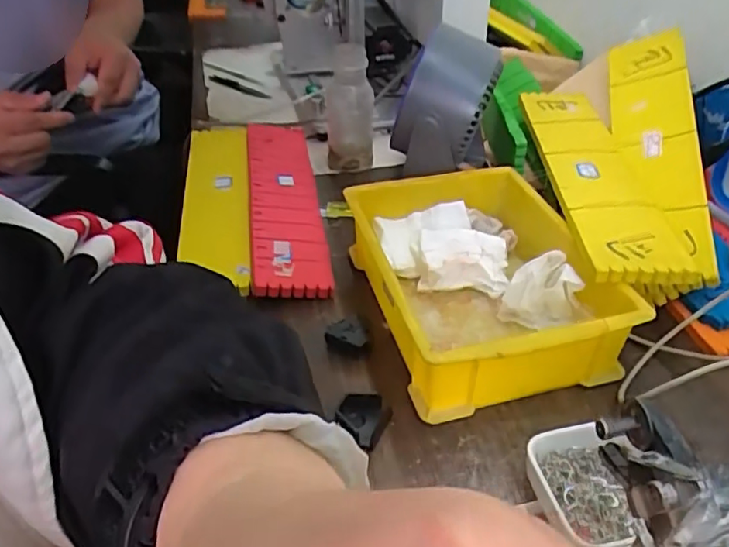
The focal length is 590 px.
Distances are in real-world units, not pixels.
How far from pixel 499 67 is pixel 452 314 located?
0.27m

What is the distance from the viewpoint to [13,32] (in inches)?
30.64

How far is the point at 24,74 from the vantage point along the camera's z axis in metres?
0.81

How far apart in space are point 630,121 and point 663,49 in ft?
0.34

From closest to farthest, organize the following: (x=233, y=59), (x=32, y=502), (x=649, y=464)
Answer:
(x=32, y=502)
(x=649, y=464)
(x=233, y=59)

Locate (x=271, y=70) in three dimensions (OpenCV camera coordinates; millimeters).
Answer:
(-159, -349, 1023)

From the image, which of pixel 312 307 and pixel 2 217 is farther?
pixel 312 307

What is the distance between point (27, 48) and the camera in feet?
2.58

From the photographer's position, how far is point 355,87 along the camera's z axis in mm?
714

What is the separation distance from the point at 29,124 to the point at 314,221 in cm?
37.5

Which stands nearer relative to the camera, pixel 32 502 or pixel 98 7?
pixel 32 502

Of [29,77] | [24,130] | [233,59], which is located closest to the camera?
[24,130]

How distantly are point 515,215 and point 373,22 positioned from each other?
412 mm

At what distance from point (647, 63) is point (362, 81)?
0.33 metres

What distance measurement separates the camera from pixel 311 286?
0.55 metres

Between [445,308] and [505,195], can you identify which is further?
[505,195]

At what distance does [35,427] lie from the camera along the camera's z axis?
216 mm

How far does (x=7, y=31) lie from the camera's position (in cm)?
77.7

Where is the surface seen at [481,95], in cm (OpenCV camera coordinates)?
(12.6, -19.2, 63.1)

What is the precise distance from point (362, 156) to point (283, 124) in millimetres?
142

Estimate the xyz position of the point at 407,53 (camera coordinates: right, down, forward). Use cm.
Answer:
(6.5, -33.1, 88.8)

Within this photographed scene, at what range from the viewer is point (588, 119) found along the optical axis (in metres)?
0.67

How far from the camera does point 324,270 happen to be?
0.56 m
